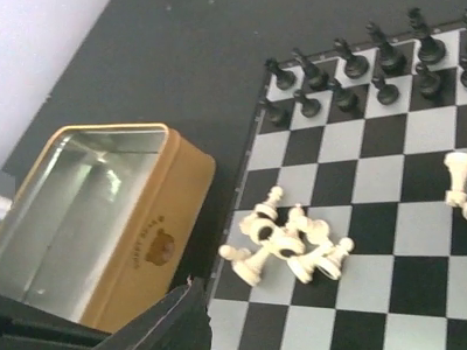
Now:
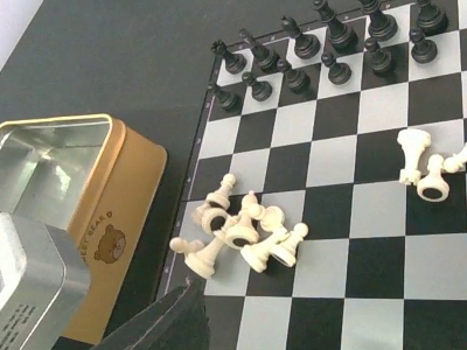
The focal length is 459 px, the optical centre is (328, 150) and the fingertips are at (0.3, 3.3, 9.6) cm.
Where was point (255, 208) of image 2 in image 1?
[302, 221]
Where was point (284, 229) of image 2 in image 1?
[330, 242]
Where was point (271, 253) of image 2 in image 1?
[317, 265]
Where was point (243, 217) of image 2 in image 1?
[290, 229]
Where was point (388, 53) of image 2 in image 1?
[437, 77]
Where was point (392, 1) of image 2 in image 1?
[442, 26]
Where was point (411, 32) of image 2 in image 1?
[461, 57]
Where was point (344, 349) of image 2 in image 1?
out of view
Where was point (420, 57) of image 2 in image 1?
out of view
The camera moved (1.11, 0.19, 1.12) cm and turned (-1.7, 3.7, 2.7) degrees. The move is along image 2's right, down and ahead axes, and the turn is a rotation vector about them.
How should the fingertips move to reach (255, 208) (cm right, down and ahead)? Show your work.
Match in image 1: (302, 221)
Lens distortion: small
With the camera's turn undone = (302, 221) rotated by (1.7, -3.7, -2.7) degrees = (275, 209)
Parallax in x = 275 - 255 = 20 px
Pixels from centre = 275 - 328 = -53 px
Depth = (focal length * move right - pixels from centre * move ahead) / parallax = (459 * 1.11 - (-53) * 1.12) / 20 = (509.49 - (-59.36)) / 20 = 568.85 / 20 = 28.4 cm
Right of the camera = (x - centre x) * depth / focal length = (255 - 328) * 28.4 / 459 = -4.5 cm
Down from the camera = (y - centre y) * depth / focal length = (208 - 150) * 28.4 / 459 = 3.6 cm
From the fingertips = (right, down, depth) - fingertips = (-4.5, 3.6, 28.4) - (0.3, 3.3, 9.6) = (-4.8, 0.3, 18.8) cm
Between the fingers? no
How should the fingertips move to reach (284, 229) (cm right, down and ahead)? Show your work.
Match in image 1: (330, 242)
Lens distortion: small
With the camera's turn undone = (330, 242) rotated by (1.7, -3.7, -2.7) degrees = (304, 229)
Parallax in x = 304 - 284 = 20 px
Pixels from centre = 304 - 328 = -24 px
Depth = (focal length * move right - pixels from centre * move ahead) / parallax = (459 * 1.11 - (-24) * 1.12) / 20 = (509.49 - (-26.88)) / 20 = 536.37 / 20 = 26.8 cm
Right of the camera = (x - centre x) * depth / focal length = (284 - 328) * 26.8 / 459 = -2.6 cm
Down from the camera = (y - centre y) * depth / focal length = (229 - 150) * 26.8 / 459 = 4.6 cm
From the fingertips = (right, down, depth) - fingertips = (-2.6, 4.6, 26.8) - (0.3, 3.3, 9.6) = (-2.9, 1.3, 17.2) cm
Between the fingers? no
